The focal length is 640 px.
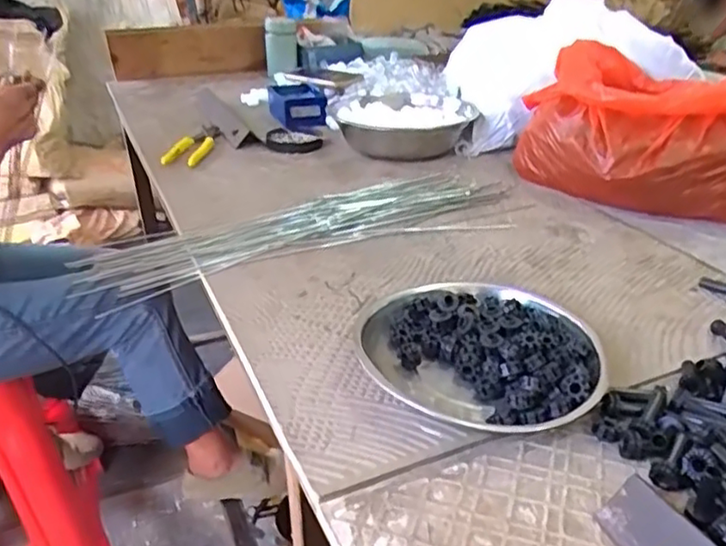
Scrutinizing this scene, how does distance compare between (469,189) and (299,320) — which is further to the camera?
(469,189)

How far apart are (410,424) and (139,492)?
1199 millimetres

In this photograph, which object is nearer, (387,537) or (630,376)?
(387,537)

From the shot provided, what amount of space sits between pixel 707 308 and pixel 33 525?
1125 millimetres

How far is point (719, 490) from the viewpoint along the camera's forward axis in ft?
1.185

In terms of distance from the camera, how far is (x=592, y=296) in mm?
607

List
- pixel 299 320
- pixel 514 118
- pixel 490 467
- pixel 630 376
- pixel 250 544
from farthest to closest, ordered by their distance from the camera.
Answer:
pixel 250 544 > pixel 514 118 > pixel 299 320 > pixel 630 376 > pixel 490 467

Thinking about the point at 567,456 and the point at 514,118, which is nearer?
the point at 567,456

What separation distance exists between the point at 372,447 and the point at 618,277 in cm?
34.4

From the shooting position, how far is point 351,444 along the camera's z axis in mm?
430

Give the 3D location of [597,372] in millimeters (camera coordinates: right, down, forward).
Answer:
(173, 73, 470)

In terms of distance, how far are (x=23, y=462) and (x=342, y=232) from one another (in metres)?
0.768

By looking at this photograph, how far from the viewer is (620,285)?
623mm

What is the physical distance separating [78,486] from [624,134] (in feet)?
3.931

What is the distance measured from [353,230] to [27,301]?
59.3 centimetres

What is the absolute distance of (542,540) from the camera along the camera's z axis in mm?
362

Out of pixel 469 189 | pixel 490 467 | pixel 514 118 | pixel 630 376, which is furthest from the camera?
pixel 514 118

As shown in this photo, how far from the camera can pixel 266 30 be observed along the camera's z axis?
140.7 cm

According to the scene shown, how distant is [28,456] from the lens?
1126 millimetres

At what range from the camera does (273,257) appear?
0.682 meters

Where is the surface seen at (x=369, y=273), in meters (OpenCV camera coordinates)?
(0.007, 0.001, 0.640)

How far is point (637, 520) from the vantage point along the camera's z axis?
358 millimetres

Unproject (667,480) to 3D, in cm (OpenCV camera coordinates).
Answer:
(18.9, 12.9, 39.3)
